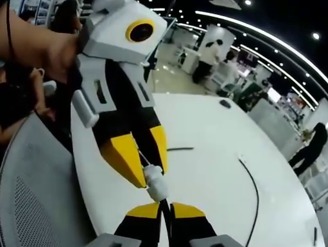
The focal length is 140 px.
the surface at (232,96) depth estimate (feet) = 9.7
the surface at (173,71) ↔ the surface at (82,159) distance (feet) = 12.9
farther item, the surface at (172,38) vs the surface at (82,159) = surface at (172,38)
